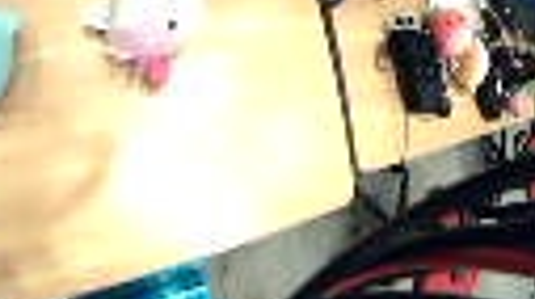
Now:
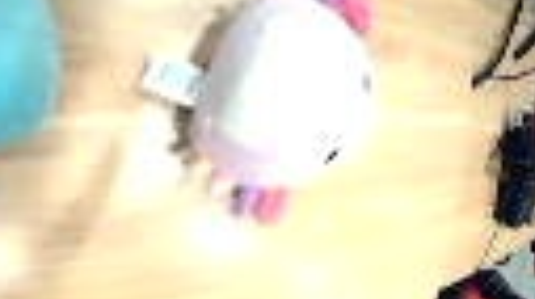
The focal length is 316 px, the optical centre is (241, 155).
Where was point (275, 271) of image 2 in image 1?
[184, 130]
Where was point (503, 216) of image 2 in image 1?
[409, 103]
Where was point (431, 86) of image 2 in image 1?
[276, 4]
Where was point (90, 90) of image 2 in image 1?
[56, 35]
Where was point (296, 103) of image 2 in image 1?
[142, 0]
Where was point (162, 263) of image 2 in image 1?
[106, 126]
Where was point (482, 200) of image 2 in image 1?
[381, 93]
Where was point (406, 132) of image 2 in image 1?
[261, 34]
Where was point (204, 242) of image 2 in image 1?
[130, 111]
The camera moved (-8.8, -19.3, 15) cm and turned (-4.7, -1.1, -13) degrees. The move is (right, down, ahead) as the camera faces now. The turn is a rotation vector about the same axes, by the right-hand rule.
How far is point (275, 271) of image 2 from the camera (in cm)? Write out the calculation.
In image 1: (184, 130)
Lens distortion: small
Without the rotation = (184, 130) rotated by (4.7, 1.1, 13) degrees = (200, 92)
Shift in y = 92 - 271 = -179 px
Pixels from centre = 92 - 155 = -63 px
Depth = (focal length × move down - pixels from centre × move ahead) / shift = (316 × (-19.3) - (-63) × 15) / (-179) = (-6098.8 - (-945)) / (-179) = -5153.8 / (-179) = 28.8 cm
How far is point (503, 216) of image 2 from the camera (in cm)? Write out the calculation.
In image 1: (409, 103)
Lens distortion: too large to triangulate
Depth by eye ≈ 48.7 cm
